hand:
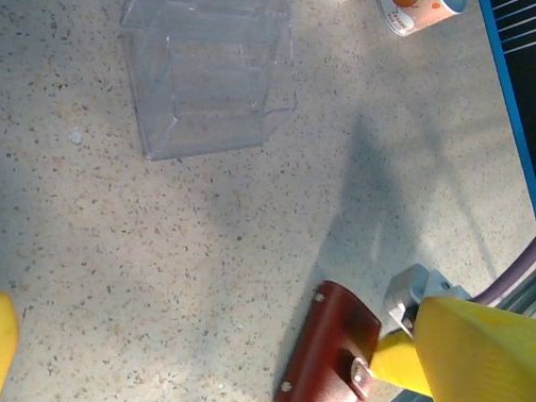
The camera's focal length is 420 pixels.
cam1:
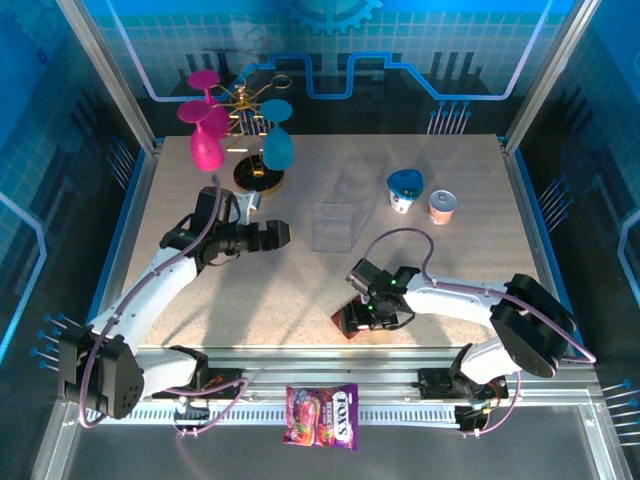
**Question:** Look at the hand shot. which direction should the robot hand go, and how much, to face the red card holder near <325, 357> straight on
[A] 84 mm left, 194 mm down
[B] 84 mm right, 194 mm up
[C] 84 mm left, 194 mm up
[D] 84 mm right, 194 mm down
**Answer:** [D] 84 mm right, 194 mm down

